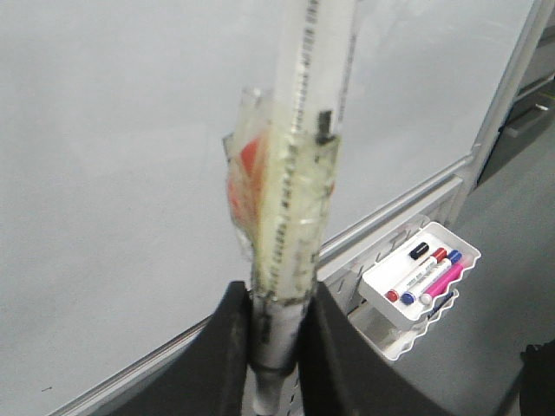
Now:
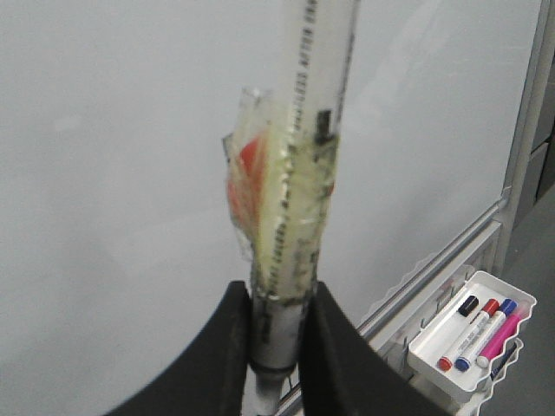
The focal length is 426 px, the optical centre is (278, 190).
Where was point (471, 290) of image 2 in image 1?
[423, 238]
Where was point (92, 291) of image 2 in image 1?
[119, 100]
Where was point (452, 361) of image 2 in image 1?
[399, 294]
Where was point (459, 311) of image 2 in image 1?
[410, 254]
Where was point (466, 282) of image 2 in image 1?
[420, 229]
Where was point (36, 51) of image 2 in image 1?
out of view
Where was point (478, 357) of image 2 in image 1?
[422, 294]
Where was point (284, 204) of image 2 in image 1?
moved
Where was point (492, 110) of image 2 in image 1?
[488, 59]
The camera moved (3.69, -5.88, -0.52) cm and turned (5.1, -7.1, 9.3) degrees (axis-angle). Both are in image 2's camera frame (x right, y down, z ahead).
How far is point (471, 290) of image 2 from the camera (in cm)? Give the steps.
In image 1: (423, 238)
Lens distortion: small
Without the rotation = (423, 238) rotated by (-5.1, 7.1, -9.3) degrees = (496, 250)
Parallax in y = 250 - 290 = -40 px
Pixels from centre = 250 - 190 = 60 px
Depth = (focal length · move down - pixels from centre · move ahead) / parallax = (426 · (-5.88) - 60 · (-0.52)) / (-40) = (-2504.88 - (-31.2)) / (-40) = -2473.68 / (-40) = 61.8 cm
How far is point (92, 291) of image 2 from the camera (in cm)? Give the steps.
In image 1: (119, 100)
Lens distortion: small
Without the rotation = (119, 100) rotated by (-5.1, 7.1, -9.3) degrees = (169, 163)
Parallax in y = 163 - 291 = -128 px
Pixels from centre = 163 - 190 = -27 px
Depth = (focal length · move down - pixels from centre · move ahead) / parallax = (426 · (-5.88) - (-27) · (-0.52)) / (-128) = (-2504.88 - 14.04) / (-128) = -2518.92 / (-128) = 19.7 cm
